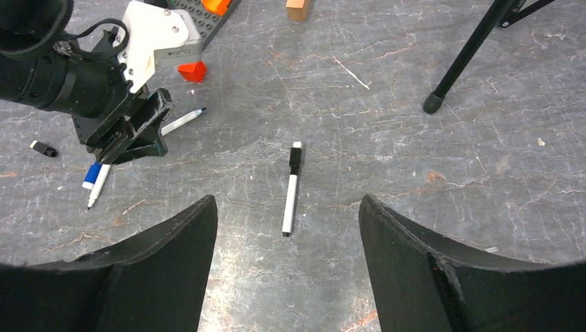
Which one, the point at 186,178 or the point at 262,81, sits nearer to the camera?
the point at 186,178

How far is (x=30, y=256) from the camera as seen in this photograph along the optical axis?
0.374m

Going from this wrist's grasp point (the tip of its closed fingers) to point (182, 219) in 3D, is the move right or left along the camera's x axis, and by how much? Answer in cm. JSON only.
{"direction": "left", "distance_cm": 3.8}

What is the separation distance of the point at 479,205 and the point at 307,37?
0.304 meters

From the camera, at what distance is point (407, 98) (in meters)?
0.368

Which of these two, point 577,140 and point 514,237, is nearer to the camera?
point 514,237

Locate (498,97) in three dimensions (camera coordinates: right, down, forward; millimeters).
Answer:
(247, -83, 353)

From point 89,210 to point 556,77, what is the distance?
598 millimetres

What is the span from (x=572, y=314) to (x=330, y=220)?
0.974ft

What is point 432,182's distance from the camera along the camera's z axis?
0.333 m

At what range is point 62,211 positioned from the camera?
0.388m

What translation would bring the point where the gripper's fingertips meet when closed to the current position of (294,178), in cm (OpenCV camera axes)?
(0.5, -0.3, 19.8)

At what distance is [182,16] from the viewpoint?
0.245 meters

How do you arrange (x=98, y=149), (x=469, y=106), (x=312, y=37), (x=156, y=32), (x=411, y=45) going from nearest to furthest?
(x=156, y=32)
(x=98, y=149)
(x=469, y=106)
(x=411, y=45)
(x=312, y=37)

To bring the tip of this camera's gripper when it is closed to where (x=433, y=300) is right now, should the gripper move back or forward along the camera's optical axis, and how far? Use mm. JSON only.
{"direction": "back", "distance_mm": 78}

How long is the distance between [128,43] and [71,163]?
25.3 centimetres

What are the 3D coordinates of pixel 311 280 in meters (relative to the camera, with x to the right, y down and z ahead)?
(0.021, 0.121, 0.318)

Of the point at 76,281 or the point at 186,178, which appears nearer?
the point at 76,281

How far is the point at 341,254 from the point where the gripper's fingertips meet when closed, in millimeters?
197

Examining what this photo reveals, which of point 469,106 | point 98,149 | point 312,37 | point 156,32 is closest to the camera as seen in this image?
point 156,32

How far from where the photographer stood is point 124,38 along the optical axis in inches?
9.74

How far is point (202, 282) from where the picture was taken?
0.123 m

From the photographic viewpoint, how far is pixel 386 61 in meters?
0.389

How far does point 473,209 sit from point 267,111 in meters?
0.266

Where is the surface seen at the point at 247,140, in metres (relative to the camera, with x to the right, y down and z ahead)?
(-0.056, -0.033, 0.381)

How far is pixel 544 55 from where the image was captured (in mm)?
361

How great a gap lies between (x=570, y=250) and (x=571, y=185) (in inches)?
2.71
